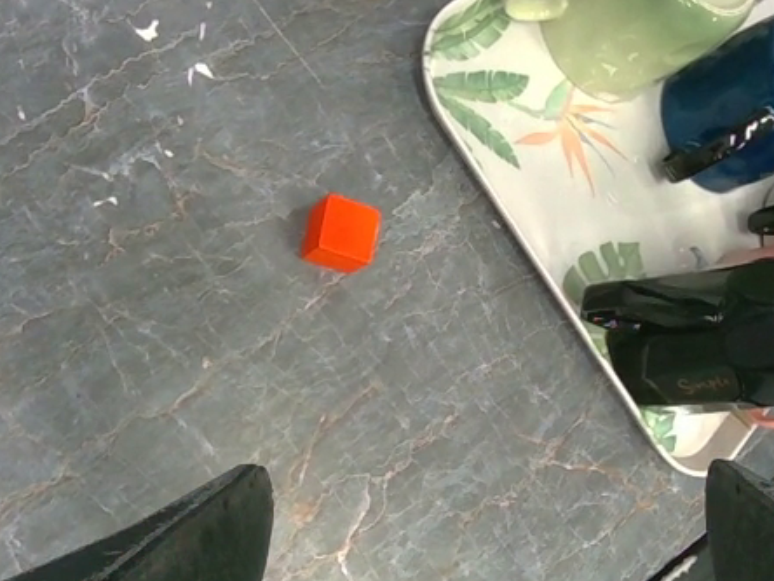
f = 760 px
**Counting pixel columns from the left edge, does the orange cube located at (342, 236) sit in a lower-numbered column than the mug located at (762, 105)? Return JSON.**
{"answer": "yes"}

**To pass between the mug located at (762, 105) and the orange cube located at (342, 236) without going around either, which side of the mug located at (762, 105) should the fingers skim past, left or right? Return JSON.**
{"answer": "left"}

